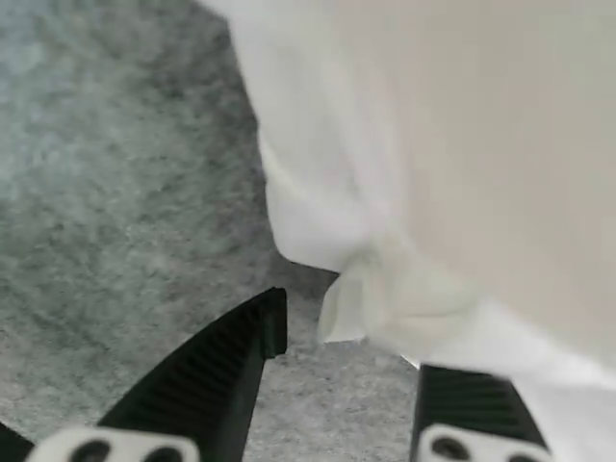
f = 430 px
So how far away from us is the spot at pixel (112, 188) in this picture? 10.7 cm.
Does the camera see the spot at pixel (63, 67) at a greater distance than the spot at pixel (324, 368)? No.
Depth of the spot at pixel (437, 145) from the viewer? 8.9 cm.
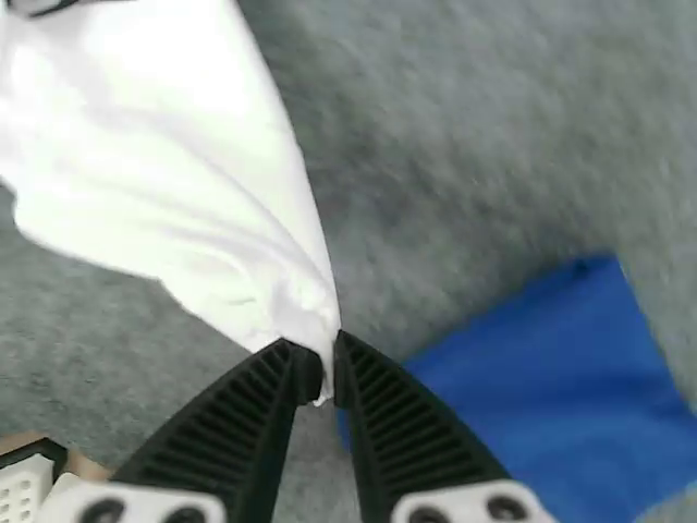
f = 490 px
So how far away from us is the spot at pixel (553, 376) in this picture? 26.6 cm.
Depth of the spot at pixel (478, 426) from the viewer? 26.4 cm.
